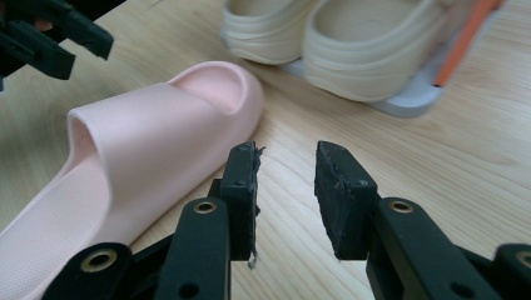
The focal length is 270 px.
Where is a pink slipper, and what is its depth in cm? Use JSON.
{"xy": [153, 136], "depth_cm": 18.4}
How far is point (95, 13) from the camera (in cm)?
49.0
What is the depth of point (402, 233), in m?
0.06
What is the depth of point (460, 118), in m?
0.20
